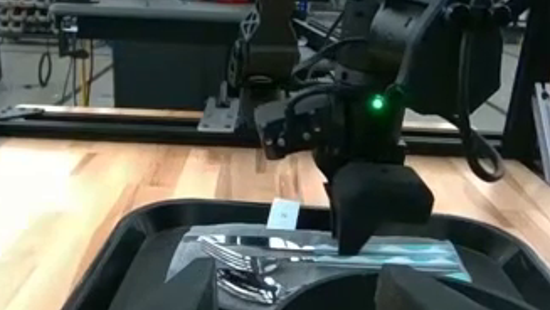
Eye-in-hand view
Identify whether the black tray near (x=503, y=265) is left or right of the gripper in the image.
=> right
How far ahead along the tool axis is the black tray near (x=503, y=265) from the TCP?
=> approximately 0.340 m
